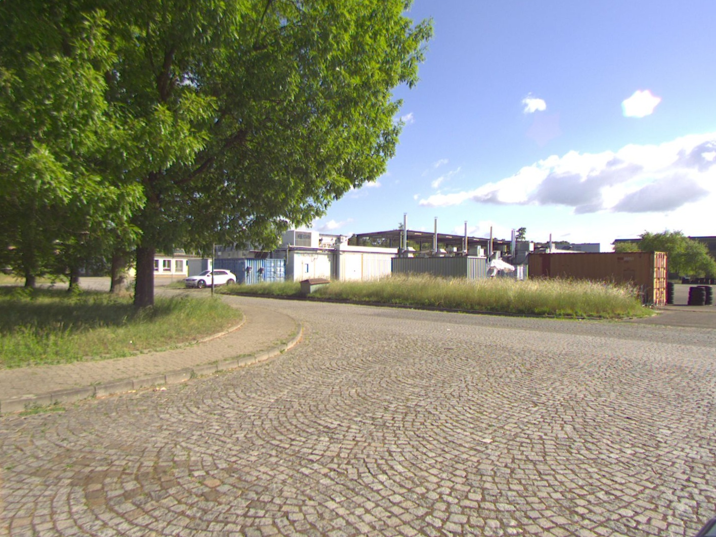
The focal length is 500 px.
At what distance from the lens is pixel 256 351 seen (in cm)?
871

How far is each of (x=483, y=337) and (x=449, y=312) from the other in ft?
26.7

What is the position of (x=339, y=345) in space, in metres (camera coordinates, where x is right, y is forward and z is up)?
(-0.40, 10.55, -1.55)

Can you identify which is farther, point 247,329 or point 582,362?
point 247,329

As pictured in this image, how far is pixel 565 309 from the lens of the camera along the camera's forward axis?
2000cm

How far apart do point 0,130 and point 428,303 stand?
19.7m

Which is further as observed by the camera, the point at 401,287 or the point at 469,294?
the point at 401,287

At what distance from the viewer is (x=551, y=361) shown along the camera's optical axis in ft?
28.9

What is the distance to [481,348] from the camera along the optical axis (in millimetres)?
10212

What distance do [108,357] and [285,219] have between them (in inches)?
291

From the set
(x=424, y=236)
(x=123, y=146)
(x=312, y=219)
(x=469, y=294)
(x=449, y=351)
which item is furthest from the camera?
(x=424, y=236)

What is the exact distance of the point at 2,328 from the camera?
8.17 metres

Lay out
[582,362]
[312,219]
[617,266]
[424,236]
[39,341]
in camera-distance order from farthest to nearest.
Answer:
[424,236]
[617,266]
[312,219]
[582,362]
[39,341]

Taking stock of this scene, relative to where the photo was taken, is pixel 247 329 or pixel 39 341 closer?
pixel 39 341

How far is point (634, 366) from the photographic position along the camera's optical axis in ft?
27.9

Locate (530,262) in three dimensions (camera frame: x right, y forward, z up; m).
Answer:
(9.45, 28.36, 0.32)

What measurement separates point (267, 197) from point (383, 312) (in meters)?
10.00

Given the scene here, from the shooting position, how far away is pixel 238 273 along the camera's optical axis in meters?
47.2

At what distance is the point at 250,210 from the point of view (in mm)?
12571

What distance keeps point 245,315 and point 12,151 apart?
1051 cm

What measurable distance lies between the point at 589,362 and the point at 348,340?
4864mm

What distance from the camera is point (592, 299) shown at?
803 inches

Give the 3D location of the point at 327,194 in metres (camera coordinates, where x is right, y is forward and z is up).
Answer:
(-0.80, 13.05, 1.85)
